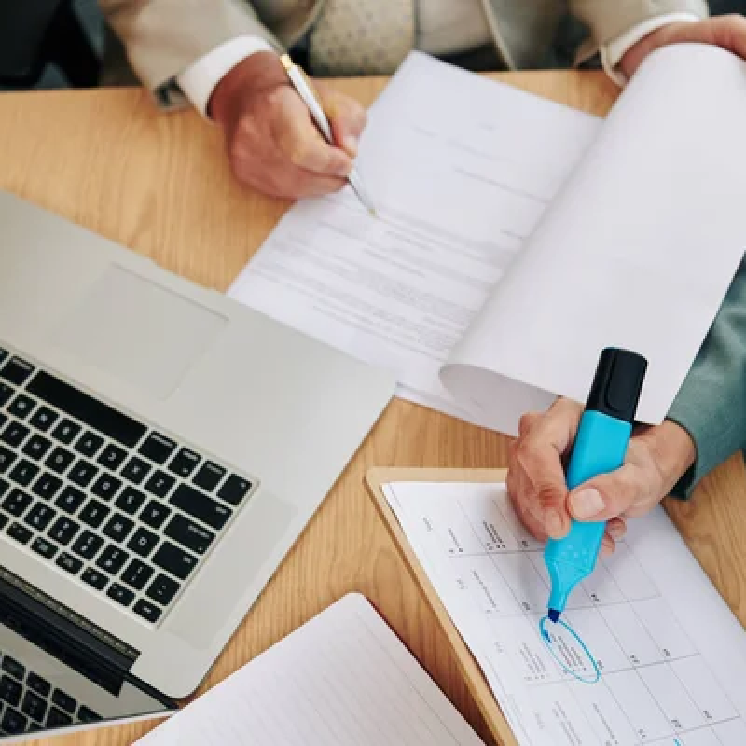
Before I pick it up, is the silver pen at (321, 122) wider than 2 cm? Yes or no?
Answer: no
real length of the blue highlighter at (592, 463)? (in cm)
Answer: 15.3 cm
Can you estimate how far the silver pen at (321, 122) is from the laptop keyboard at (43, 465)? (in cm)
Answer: 29.5 cm
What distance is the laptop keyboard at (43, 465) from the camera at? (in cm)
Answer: 84.2 cm
